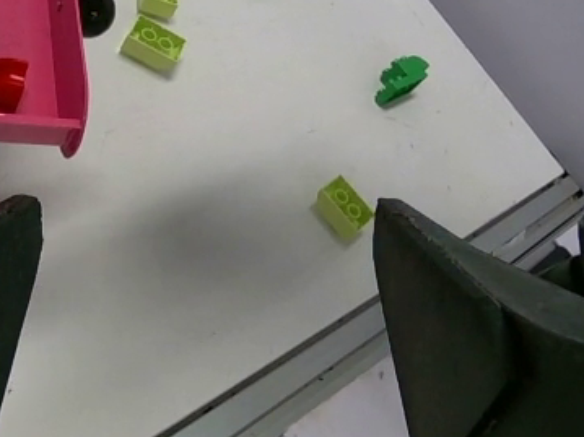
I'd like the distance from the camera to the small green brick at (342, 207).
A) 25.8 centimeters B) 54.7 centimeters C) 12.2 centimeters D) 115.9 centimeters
B

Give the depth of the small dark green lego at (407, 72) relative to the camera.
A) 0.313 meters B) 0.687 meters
B

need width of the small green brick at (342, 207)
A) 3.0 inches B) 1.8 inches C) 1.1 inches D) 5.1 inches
B

